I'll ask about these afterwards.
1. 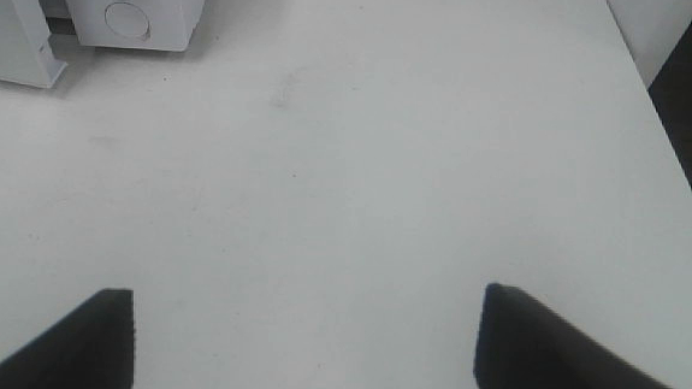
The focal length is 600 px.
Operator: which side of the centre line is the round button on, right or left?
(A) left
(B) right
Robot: A
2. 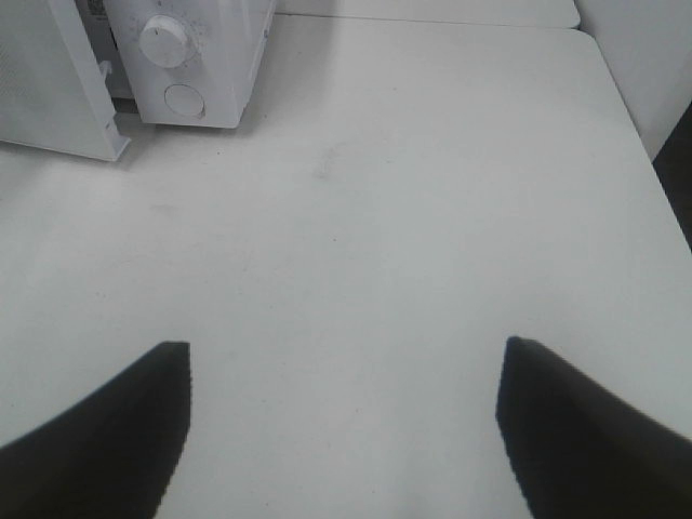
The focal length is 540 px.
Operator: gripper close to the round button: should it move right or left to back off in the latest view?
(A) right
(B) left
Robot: A
